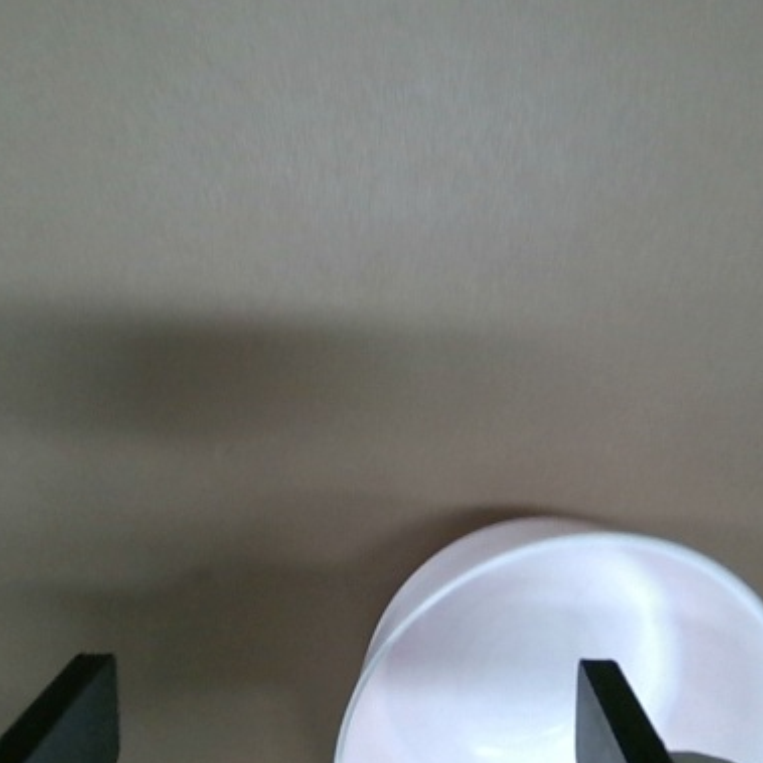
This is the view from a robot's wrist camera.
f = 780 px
Under 34mm from my fingertips to the white bowl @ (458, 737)?
[A] No [B] Yes
A
